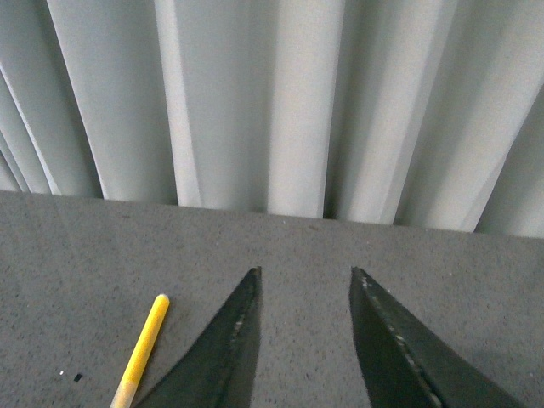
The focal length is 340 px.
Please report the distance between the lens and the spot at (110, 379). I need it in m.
Approx. 0.304 m.

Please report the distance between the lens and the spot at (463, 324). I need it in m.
Approx. 0.377 m.

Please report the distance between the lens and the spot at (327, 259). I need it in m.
Approx. 0.460 m.

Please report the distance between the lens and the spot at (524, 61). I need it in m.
Approx. 0.389 m.

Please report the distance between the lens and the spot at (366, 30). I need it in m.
Approx. 0.410 m.

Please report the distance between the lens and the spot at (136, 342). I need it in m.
Approx. 0.338 m.

